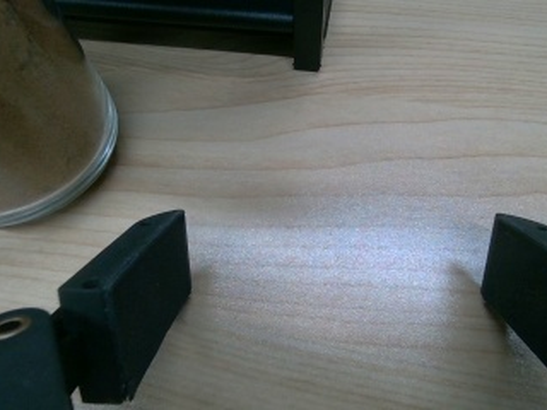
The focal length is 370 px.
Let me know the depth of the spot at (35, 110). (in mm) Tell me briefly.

It's 74 mm away.

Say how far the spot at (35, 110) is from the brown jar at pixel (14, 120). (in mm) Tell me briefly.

Around 4 mm.

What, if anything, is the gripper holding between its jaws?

The gripper is not holding anything between its jaws.

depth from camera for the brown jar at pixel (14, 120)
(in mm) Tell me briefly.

Its depth is about 72 mm.

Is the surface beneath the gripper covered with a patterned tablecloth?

No, it is not.

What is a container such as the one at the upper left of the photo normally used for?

It is normally used for holding or storing contents such as food or drink.

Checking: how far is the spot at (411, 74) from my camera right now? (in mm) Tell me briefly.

Roughly 105 mm.

